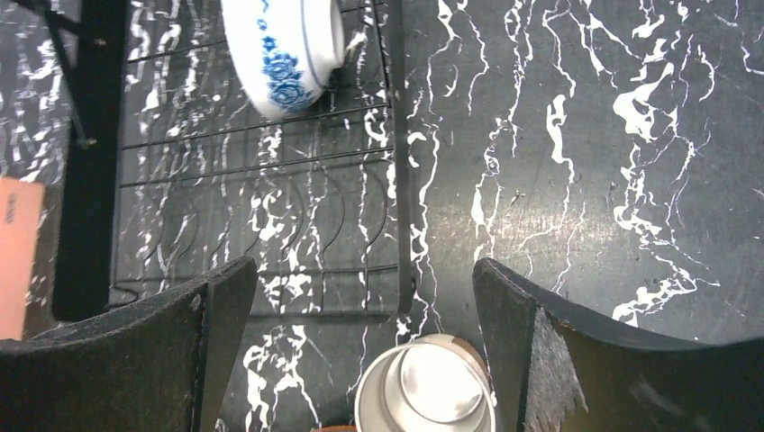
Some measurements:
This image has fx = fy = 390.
Query: From the tips of the fingers, how far forward along the approach axis is the blue-patterned bowl at (285, 35)?
Result: Something like 16.4 cm.
Query: sideways offset the blue-patterned bowl at (285, 35) vs gripper
Result: 5.1 cm left, approximately.
